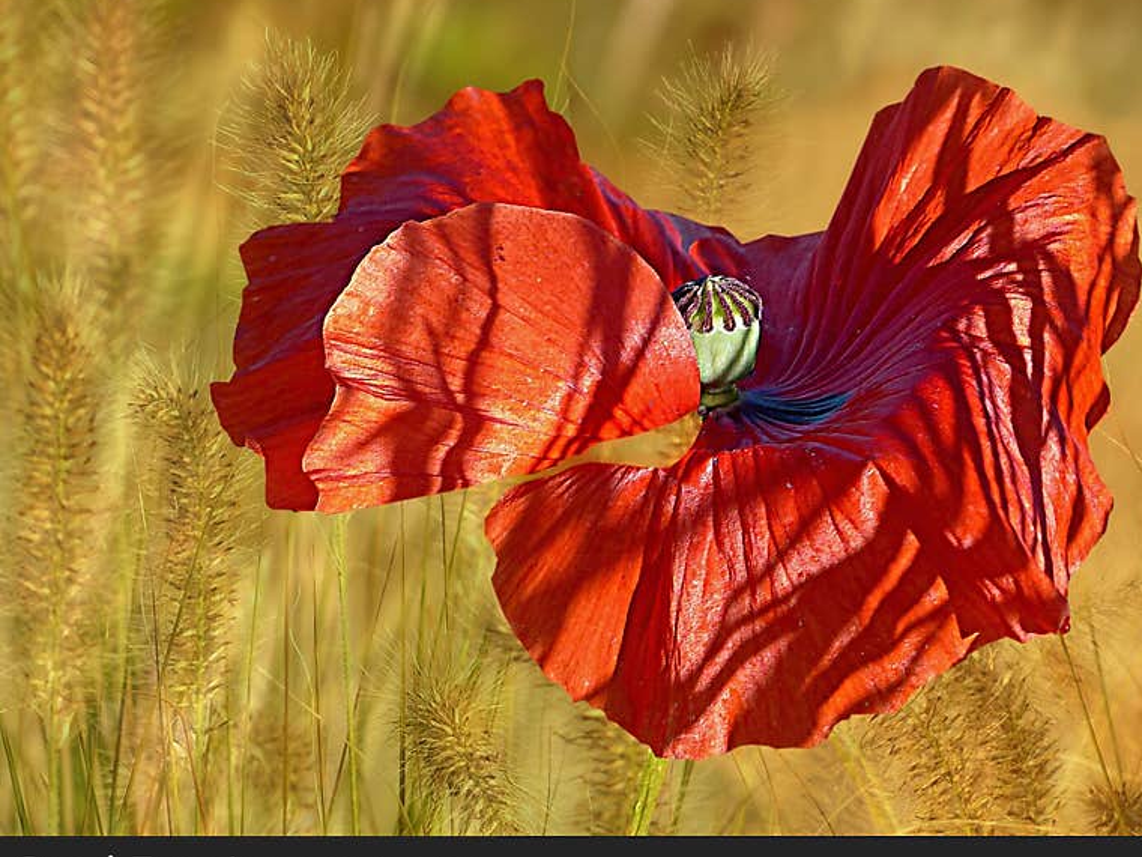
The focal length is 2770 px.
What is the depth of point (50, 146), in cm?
35.7
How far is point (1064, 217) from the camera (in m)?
0.283
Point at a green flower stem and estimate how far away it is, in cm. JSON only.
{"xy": [648, 793], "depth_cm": 29.1}
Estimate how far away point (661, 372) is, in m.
0.277
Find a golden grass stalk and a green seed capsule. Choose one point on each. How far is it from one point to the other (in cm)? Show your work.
Golden grass stalk: pixel (188, 566), depth ≈ 31.6 cm
Green seed capsule: pixel (722, 333), depth ≈ 28.8 cm
Gap across the image ≈ 6.5 cm
Depth gap = 31.6 - 28.8 = 2.8 cm
Straight-line distance = √(gap across the image² + depth gap²) = √(6.5² + 2.8²) = 7.1 cm
